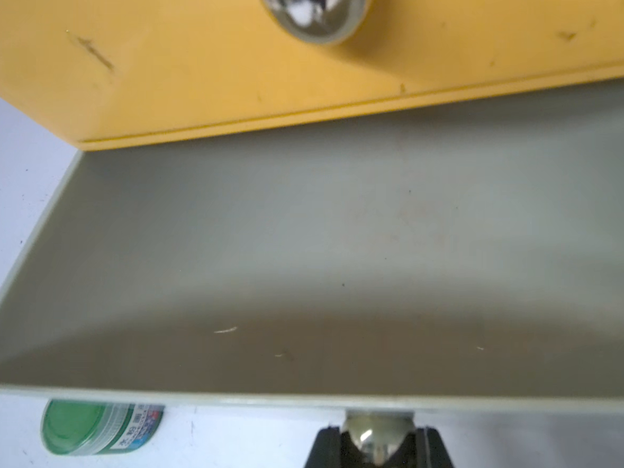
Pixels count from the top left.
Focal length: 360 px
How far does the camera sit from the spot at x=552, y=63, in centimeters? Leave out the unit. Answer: 7.3
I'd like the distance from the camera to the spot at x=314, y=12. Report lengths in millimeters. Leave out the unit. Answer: 64
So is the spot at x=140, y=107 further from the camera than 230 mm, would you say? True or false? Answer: false
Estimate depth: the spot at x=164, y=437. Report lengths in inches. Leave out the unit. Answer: 7.5
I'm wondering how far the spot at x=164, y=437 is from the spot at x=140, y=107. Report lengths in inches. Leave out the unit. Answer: 5.9
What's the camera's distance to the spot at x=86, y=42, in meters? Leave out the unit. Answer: 0.103
